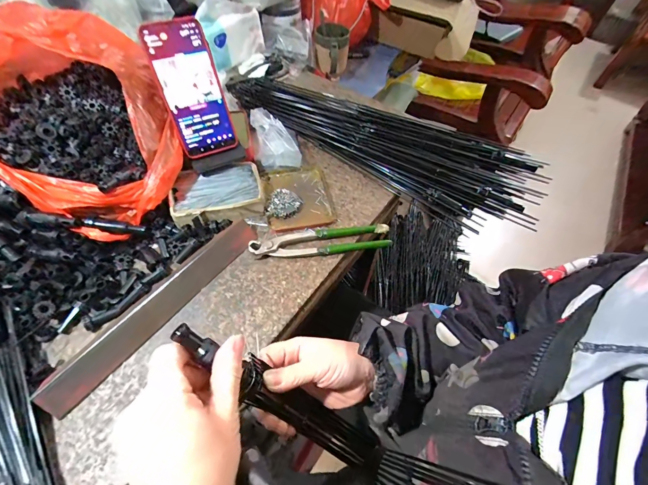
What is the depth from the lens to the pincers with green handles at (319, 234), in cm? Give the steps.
Opposite edges: (248, 251), (390, 240)
Real size across the line of sight ≈ 20.3 cm
Size in pixels = sqrt((390 - 248)^2 + (251 - 240)^2) = 142 px
Focal length ≈ 320 px
Distance = focal length * real size / size in pixels = 320 * 20.3 / 142 = 45.7 cm
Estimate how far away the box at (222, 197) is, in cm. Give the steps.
Opposite edges: (168, 202), (262, 187)
Real size across the line of sight ≈ 14.1 cm
Size in pixels = sqrt((262 - 168)^2 + (202 - 187)^2) = 95 px
Distance = focal length * real size / size in pixels = 320 * 14.1 / 95 = 47.5 cm
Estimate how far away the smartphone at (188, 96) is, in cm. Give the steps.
Opposite edges: (166, 20), (215, 154)
Real size across the line of sight ≈ 19.1 cm
Size in pixels = sqrt((215 - 166)^2 + (154 - 20)^2) = 143 px
Distance = focal length * real size / size in pixels = 320 * 19.1 / 143 = 42.7 cm
